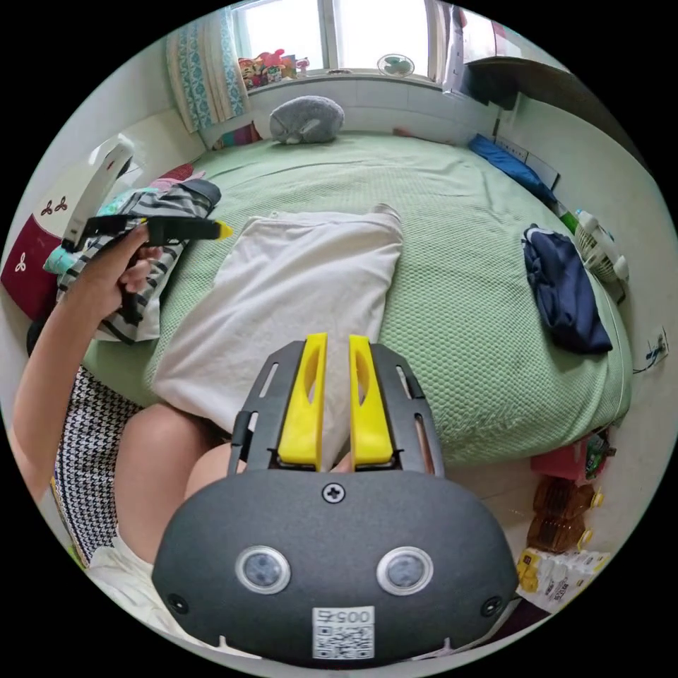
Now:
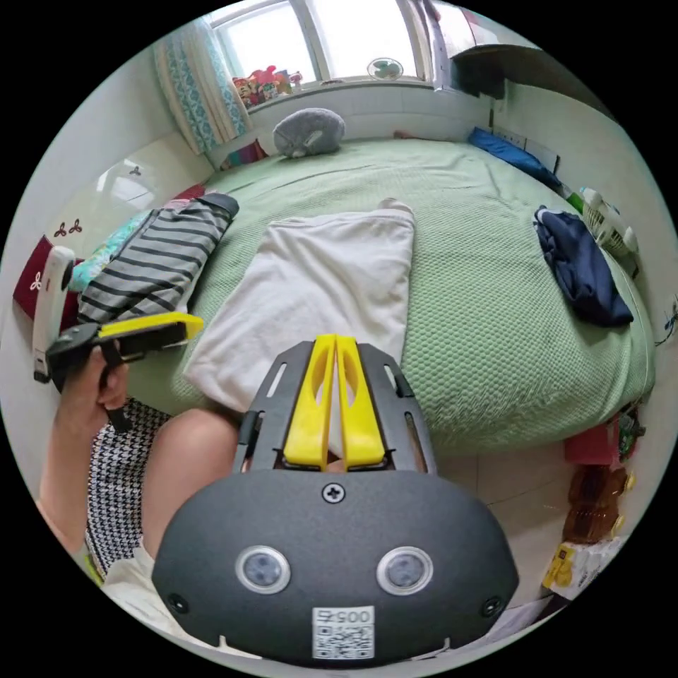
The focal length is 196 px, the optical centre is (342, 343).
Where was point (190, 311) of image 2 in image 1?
[162, 305]
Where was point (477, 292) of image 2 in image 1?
[450, 311]
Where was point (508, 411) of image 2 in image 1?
[467, 433]
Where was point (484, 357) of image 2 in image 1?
[448, 380]
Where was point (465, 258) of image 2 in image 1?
[443, 273]
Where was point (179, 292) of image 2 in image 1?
[151, 285]
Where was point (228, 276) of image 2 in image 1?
[203, 269]
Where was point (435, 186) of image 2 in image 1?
[425, 190]
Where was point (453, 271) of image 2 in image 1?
[429, 286]
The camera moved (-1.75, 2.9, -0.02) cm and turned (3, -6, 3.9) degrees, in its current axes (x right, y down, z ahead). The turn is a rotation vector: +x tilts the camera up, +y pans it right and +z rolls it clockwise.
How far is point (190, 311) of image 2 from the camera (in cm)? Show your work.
Match in image 1: (162, 305)
Lens distortion: too large to triangulate
Depth by eye ≈ 36.3 cm
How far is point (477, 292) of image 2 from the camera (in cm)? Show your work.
Match in image 1: (450, 311)
Lens distortion: too large to triangulate
Depth by eye ≈ 24.0 cm
